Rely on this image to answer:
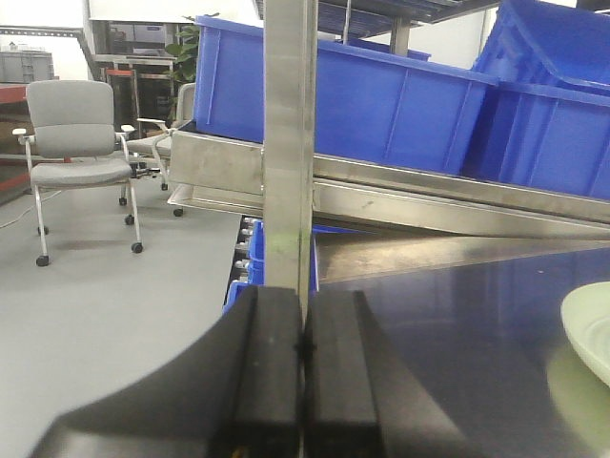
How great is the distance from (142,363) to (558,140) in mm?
1449

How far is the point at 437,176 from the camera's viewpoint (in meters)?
0.66

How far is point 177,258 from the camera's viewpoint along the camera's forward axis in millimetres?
2487

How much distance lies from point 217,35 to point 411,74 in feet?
0.97

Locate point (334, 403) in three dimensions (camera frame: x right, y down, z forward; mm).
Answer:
(6, 31, 75)

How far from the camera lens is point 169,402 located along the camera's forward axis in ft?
0.22

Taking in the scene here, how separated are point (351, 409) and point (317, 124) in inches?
26.75

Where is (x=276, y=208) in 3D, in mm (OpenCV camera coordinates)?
(-21, 0, 581)

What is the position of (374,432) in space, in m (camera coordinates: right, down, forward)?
(0.012, 0.032, 0.068)

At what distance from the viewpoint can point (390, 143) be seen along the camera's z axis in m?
0.75

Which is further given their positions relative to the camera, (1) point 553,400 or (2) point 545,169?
(2) point 545,169

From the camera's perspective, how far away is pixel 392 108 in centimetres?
73.8

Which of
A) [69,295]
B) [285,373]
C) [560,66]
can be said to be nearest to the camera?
[285,373]

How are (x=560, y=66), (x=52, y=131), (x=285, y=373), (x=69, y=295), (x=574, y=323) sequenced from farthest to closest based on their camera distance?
(x=52, y=131) → (x=69, y=295) → (x=560, y=66) → (x=574, y=323) → (x=285, y=373)

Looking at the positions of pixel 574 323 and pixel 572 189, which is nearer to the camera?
pixel 574 323

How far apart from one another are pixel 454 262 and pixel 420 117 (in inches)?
10.86

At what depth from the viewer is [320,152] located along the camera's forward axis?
0.74 metres

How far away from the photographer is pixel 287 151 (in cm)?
55.3

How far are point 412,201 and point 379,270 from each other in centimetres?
13.6

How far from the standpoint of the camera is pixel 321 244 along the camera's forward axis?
612mm

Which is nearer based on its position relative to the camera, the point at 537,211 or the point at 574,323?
the point at 574,323

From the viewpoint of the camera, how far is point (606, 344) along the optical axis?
38.7 centimetres

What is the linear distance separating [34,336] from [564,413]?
1.88 meters
